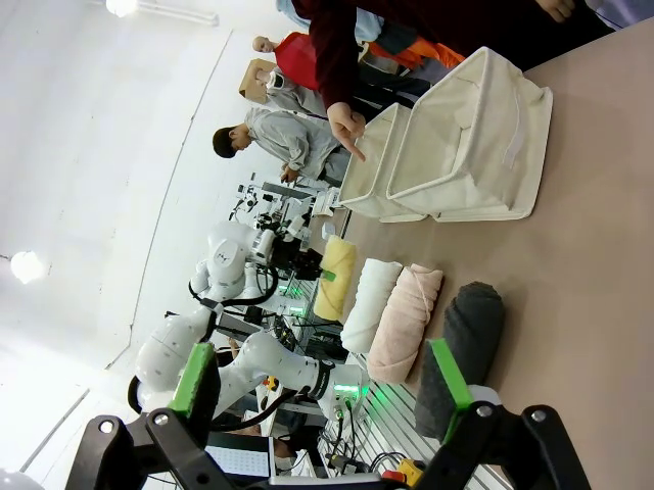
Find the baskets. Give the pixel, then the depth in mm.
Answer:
(470,142), 425 mm

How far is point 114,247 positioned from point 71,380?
2.023 m

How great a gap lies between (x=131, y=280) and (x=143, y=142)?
2018 mm

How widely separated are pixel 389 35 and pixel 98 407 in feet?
14.939

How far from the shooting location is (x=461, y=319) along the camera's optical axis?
1.445 ft

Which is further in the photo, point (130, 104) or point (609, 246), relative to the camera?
point (130, 104)

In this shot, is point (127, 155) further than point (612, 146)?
Yes

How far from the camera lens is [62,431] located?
275.8cm

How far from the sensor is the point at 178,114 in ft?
15.822

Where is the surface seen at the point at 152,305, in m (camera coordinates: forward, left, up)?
(5.047, 2.603, -0.795)

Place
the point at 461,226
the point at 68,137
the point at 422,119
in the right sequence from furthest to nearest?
the point at 68,137
the point at 422,119
the point at 461,226

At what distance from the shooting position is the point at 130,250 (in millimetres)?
4873

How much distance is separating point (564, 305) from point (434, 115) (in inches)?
18.89

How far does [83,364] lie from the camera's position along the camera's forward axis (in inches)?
162.29

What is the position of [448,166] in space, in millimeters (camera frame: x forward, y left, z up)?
(709, -242, 172)

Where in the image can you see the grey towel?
(460,352)

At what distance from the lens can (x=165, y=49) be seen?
4.518 metres

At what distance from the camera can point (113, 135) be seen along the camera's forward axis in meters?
4.536

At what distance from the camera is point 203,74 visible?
15.702 ft
